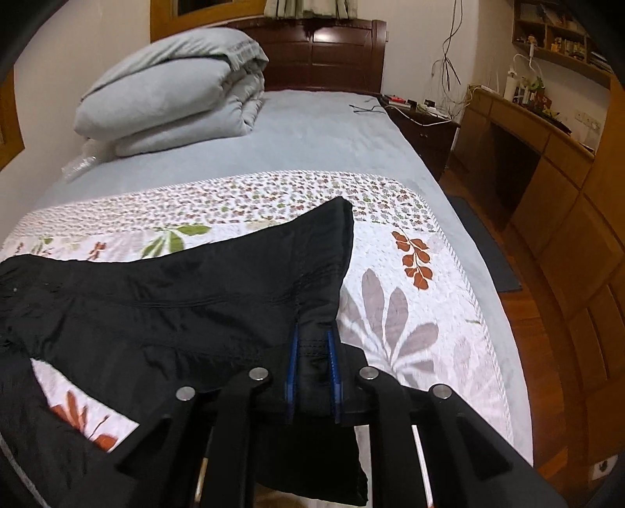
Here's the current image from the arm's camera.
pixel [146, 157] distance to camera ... 62.8 centimetres
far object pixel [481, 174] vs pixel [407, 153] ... pixel [481, 174]
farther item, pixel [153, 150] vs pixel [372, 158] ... pixel [153, 150]
